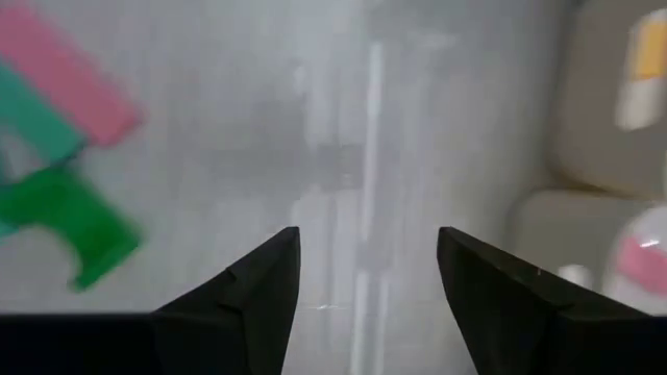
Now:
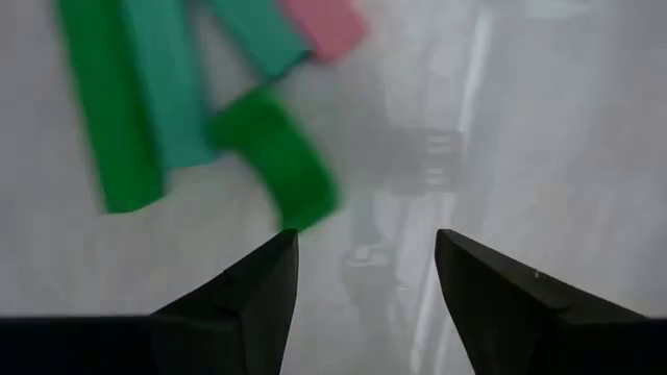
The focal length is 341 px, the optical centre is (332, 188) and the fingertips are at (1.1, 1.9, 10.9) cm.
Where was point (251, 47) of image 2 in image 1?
[31, 139]
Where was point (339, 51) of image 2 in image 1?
[115, 134]
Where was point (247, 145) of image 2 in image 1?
[44, 212]
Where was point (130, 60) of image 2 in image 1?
out of view
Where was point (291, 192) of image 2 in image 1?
[87, 240]
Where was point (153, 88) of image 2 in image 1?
out of view
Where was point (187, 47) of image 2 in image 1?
out of view
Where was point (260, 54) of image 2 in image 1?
[42, 144]
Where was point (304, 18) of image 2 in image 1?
[76, 114]
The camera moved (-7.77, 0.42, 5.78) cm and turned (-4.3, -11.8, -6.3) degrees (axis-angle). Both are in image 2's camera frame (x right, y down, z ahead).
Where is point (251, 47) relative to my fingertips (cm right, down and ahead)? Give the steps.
Match in image 1: (31, 139)
Lens distortion: small
Without the rotation = (31, 139) rotated by (4.3, 11.8, 6.3) degrees = (142, 96)
Parallax in x = 142 - 251 = -109 px
Pixels from centre = 142 - 332 = -190 px
Depth = (focal length * move right - pixels from centre * move ahead) / parallax = (341 * (-7.77) - (-190) * 5.78) / (-109) = (-2649.57 - (-1098.2)) / (-109) = -1551.37 / (-109) = 14.2 cm
Right of the camera = (x - centre x) * depth / focal length = (251 - 332) * 14.2 / 341 = -3.4 cm
Down from the camera = (y - centre y) * depth / focal length = (47 - 188) * 14.2 / 341 = -5.9 cm
From the fingertips = (right, down, depth) - fingertips = (-3.4, -5.9, 14.2) - (1.1, 1.9, 10.9) = (-4.5, -7.8, 3.3) cm
Would the fingertips close on that exact spot? no
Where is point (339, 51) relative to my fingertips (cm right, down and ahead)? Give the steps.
Match in image 1: (115, 134)
Lens distortion: small
Without the rotation = (115, 134) rotated by (4.3, 11.8, 6.3) degrees = (208, 96)
Parallax in x = 208 - 339 = -131 px
Pixels from centre = 208 - 332 = -124 px
Depth = (focal length * move right - pixels from centre * move ahead) / parallax = (341 * (-7.77) - (-124) * 5.78) / (-131) = (-2649.57 - (-716.72)) / (-131) = -1932.85 / (-131) = 14.8 cm
Right of the camera = (x - centre x) * depth / focal length = (339 - 332) * 14.8 / 341 = 0.3 cm
Down from the camera = (y - centre y) * depth / focal length = (51 - 188) * 14.8 / 341 = -5.9 cm
From the fingertips = (right, down, depth) - fingertips = (0.3, -5.9, 14.8) - (1.1, 1.9, 10.9) = (-0.8, -7.8, 3.9) cm
Would the fingertips close on that exact spot? no
